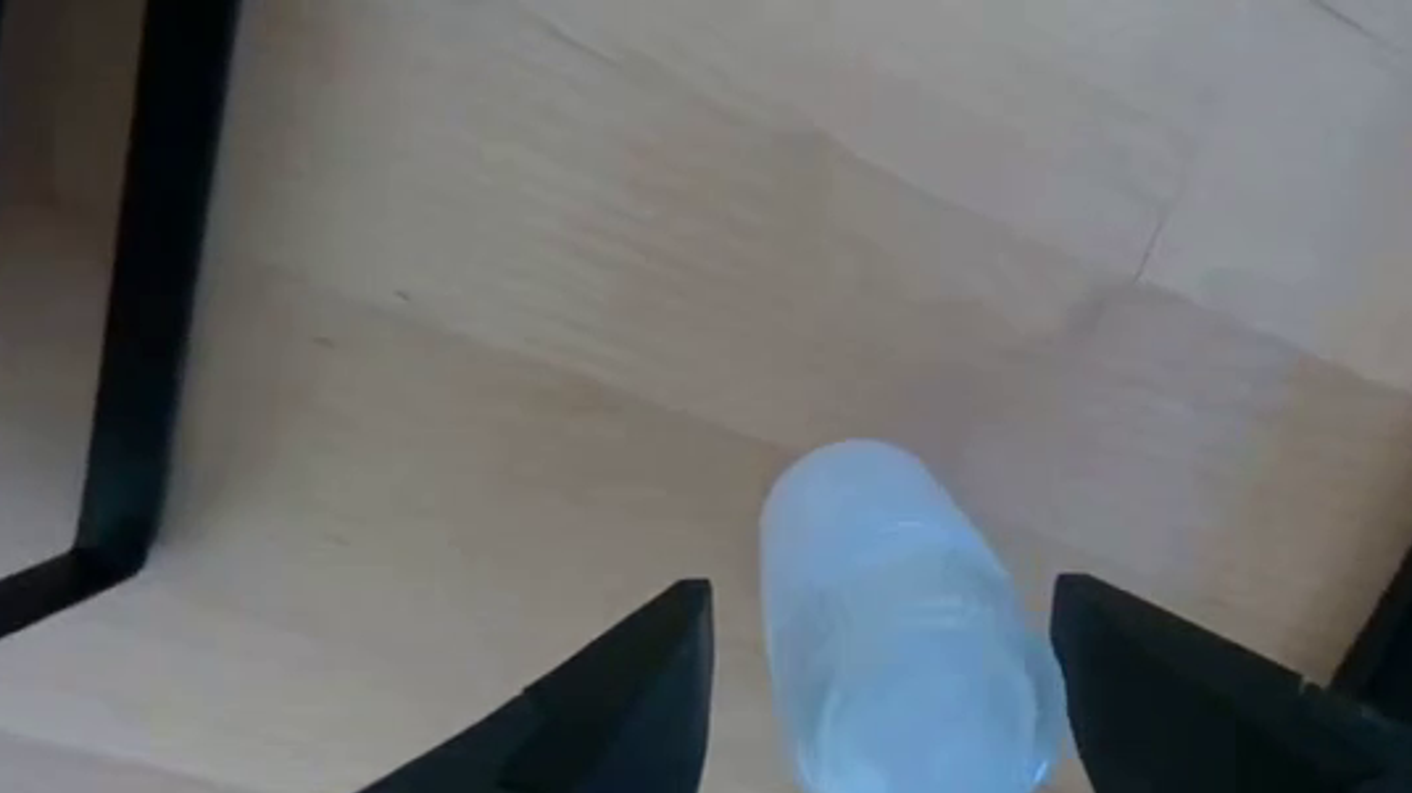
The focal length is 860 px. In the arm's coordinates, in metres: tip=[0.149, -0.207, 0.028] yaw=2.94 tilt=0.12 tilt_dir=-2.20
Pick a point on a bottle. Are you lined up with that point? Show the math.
Bottle: pixel (915, 673)
Going straight down, the gripper lands at: (891, 609)
Gap right in the image ≈ 0.001 m
Gap up in the image ≈ 0.000 m
Image right, in the arm's axes = (cos(yaw), sin(yaw)) = (cos(2.94), sin(2.94)) = (-0.980, 0.200)
Image up, in the arm's axes = (-sin(yaw), cos(yaw)) = (-0.200, -0.980)
Move = gap right · image right + gap up · image up = 0.001 · (-0.980, 0.200) + 0.000 · (-0.200, -0.980) = (-0.001, 0.000) m
Goal = tip + move = (0.149, -0.207) + (-0.001, 0.000) = (0.148, -0.207) m
Length of the move = √((-0.001)² + 0.000²) = 0.001 m
Lined up (within 0.02 m)? 0.001 < 0.02, so yes
